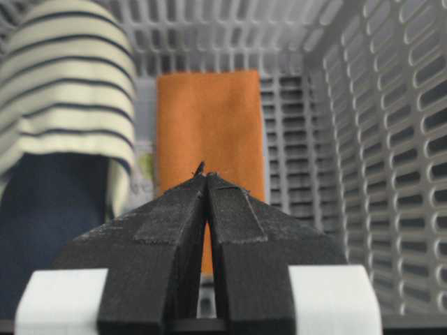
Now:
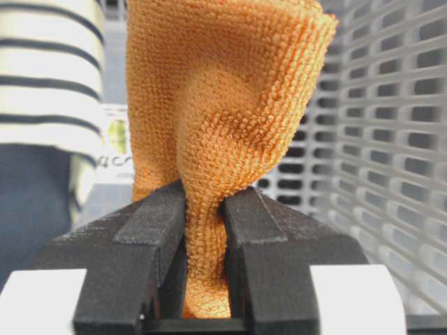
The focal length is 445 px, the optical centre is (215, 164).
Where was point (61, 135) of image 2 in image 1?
[102, 145]
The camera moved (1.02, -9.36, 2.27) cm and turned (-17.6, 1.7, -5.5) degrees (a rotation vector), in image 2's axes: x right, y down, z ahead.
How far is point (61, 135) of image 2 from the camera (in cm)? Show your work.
Match in image 1: (102, 145)
Lens distortion: small
With the camera's turn undone = (102, 145) rotated by (17.6, -1.7, 5.5) degrees = (89, -12)
Shift in y = -12 − 135 = -147 px
Pixels from centre = -12 − 164 = -176 px
Depth = (focal length × move down − pixels from centre × move ahead) ÷ shift = (445 × (-9.36) − (-176) × 2.27) ÷ (-147) = (-4165.2 − (-399.52)) ÷ (-147) = -3765.68 ÷ (-147) = 25.6 cm
